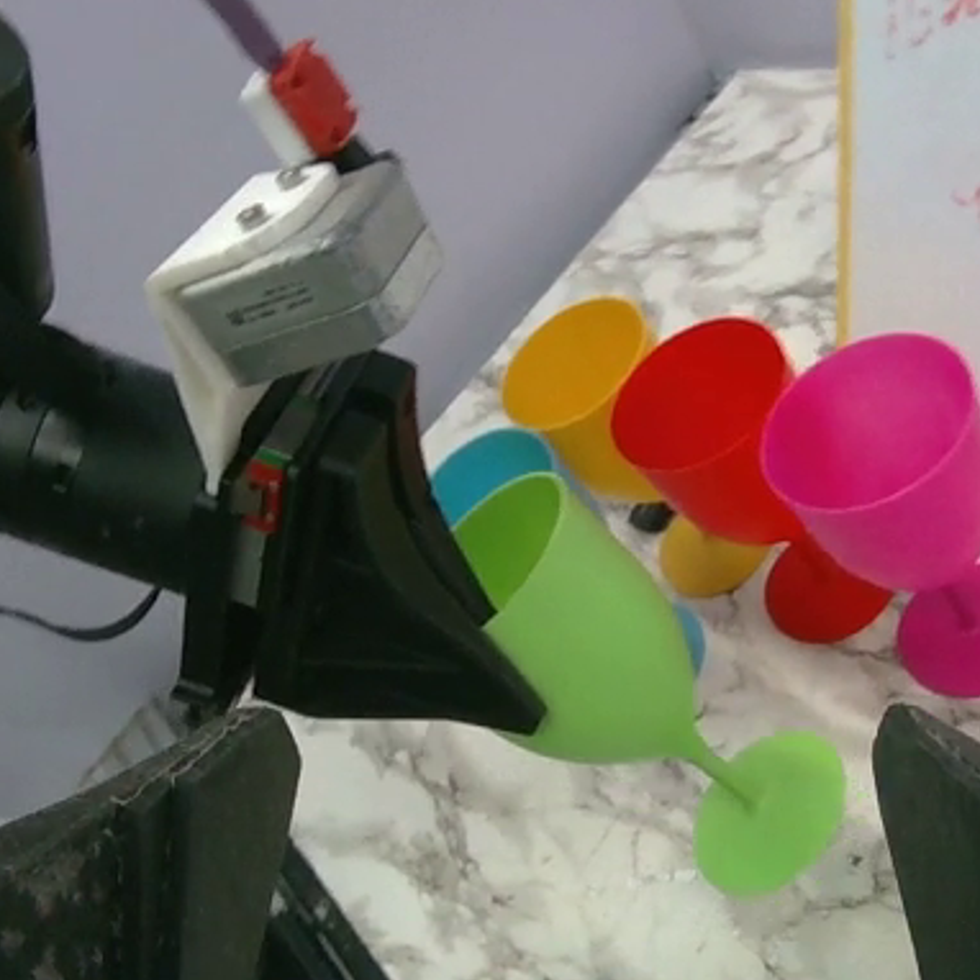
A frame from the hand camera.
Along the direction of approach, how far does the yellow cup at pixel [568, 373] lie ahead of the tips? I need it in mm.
about 352 mm
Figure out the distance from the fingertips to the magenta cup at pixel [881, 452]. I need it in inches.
about 12.5 in
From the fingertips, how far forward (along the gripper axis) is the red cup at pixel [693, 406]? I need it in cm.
about 29.7 cm
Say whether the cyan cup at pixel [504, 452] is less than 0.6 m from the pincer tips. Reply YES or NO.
YES
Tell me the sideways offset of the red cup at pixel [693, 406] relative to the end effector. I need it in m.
right 0.043 m
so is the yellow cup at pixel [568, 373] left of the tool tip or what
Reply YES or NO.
YES
